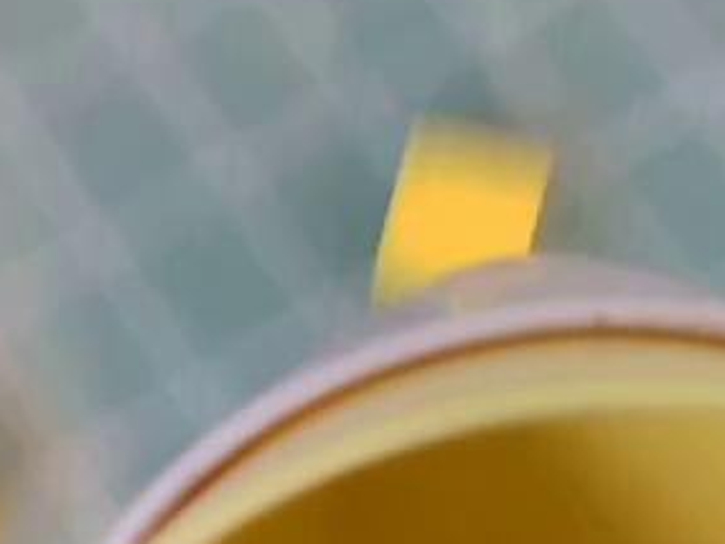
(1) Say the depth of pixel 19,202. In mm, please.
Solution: 364
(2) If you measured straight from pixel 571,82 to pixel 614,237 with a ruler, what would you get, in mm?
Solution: 39
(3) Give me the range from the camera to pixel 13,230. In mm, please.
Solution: 363
